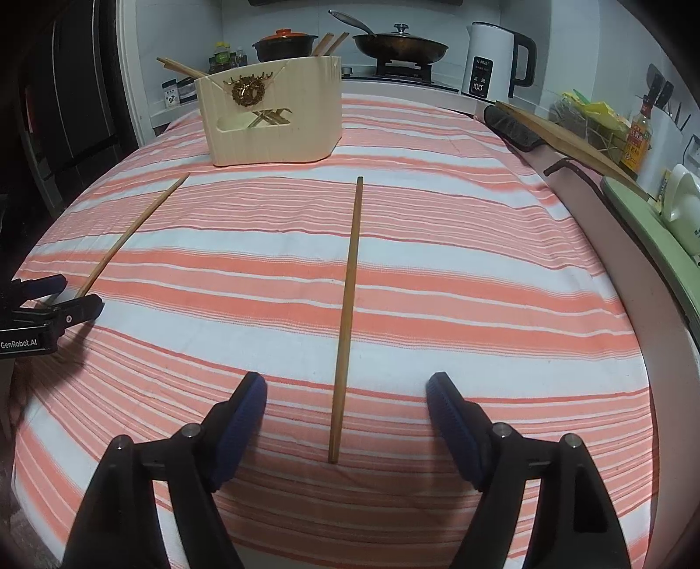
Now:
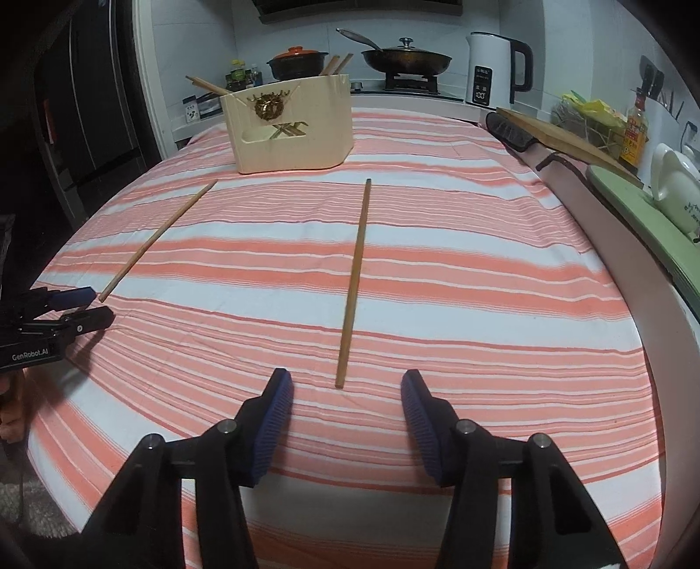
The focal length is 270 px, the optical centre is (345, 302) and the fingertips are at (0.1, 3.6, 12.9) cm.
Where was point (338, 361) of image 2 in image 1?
[331, 428]
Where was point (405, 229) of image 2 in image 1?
[404, 244]
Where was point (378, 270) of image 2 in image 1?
[374, 301]
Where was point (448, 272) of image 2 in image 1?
[455, 304]
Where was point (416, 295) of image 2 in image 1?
[420, 336]
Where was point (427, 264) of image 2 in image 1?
[430, 293]
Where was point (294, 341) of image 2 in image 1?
[274, 400]
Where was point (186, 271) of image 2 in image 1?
[148, 293]
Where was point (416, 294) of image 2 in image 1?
[420, 335]
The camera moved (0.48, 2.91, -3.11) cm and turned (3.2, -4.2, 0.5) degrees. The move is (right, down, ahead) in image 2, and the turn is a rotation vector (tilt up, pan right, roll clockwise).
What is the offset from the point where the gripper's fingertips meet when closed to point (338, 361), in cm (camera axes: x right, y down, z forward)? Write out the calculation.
Match in image 1: (331, 428)
Lens distortion: too large to triangulate
Depth by eye ≈ 13.5 cm
Right of the camera = (x − centre x) × depth / focal length = (338 − 345) × 13.5 / 270 = -0.3 cm
Down from the camera = (y − centre y) × depth / focal length = (361 − 302) × 13.5 / 270 = 3.0 cm
Offset = (right, down, depth) − fingertips = (-0.3, 3.0, 13.5) − (0.1, 3.6, 12.9) = (-0.4, -0.6, 0.6) cm
Between the fingers? maybe
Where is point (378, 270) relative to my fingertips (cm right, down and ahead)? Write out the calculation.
Match in image 1: (374, 301)
Lens distortion: small
With the camera's turn undone = (374, 301) rotated by (-3.2, 4.2, -0.5) degrees = (394, 316)
Shift in y = 316 − 270 = 46 px
Pixels from centre = 316 − 302 = 14 px
Depth = (focal length × move down − pixels from centre × move ahead) / shift = (270 × 2.91 − 14 × (-3.11)) / 46 = (785.7 − (-43.54)) / 46 = 829.24 / 46 = 18.0 cm
Right of the camera = (x − centre x) × depth / focal length = (378 − 345) × 18.0 / 270 = 2.2 cm
Down from the camera = (y − centre y) × depth / focal length = (270 − 302) × 18.0 / 270 = -2.1 cm
Offset = (right, down, depth) − fingertips = (2.2, -2.1, 18.0) − (0.1, 3.6, 12.9) = (2.1, -5.7, 5.1) cm
Between the fingers? no
